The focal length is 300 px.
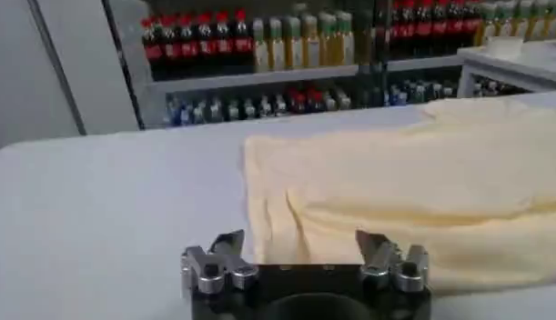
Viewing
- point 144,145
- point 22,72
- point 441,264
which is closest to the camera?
point 441,264

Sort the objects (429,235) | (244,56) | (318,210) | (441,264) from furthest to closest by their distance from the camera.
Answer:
(244,56) > (318,210) > (429,235) > (441,264)

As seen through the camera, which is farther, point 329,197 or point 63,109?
point 63,109

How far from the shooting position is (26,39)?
1.672m

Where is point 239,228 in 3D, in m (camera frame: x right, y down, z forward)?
(-0.037, 0.067, 0.291)

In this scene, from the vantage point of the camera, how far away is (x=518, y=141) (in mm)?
412

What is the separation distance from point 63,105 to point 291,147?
6.389 ft

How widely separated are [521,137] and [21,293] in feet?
1.965

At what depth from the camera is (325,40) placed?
49.01 inches

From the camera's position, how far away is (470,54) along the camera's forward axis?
1.039m

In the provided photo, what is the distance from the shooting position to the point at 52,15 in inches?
64.49

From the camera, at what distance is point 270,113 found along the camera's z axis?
132.8cm

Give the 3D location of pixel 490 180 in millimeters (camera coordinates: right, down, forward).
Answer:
(242, 23, 334)

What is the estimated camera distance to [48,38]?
5.489 feet

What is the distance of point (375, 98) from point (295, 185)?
1051mm

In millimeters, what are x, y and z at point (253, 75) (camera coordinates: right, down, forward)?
(-101, -350, 1244)

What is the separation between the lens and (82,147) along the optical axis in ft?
1.630

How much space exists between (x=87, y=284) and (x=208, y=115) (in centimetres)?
112.5

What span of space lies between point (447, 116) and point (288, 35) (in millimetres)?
884

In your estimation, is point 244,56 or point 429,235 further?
point 244,56

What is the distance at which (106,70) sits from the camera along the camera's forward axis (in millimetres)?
1779

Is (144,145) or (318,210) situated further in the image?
(144,145)

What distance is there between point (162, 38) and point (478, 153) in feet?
3.819
